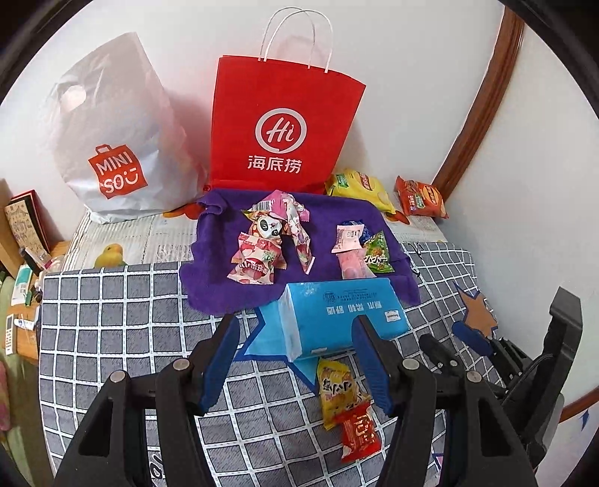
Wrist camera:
Depth to the red packet located at (359,435), please. Use mm.
197 mm
Relative to the camera, is the blue tissue pack located at (341,315) farther off than the yellow packet located at (335,390)? (Y/N)
Y
From the viewpoint of this shot, is pixel (283,281) under 160 mm away? (Y/N)
N
So how far away from us is the purple cloth located at (326,215) in this picture, in mm?
448 mm
what is distance of the red paper bag located at (281,124) to the camera
Use mm.
319 mm
So is the yellow chip bag located at (361,185) further from the camera than 600 mm, would you say? (Y/N)
N
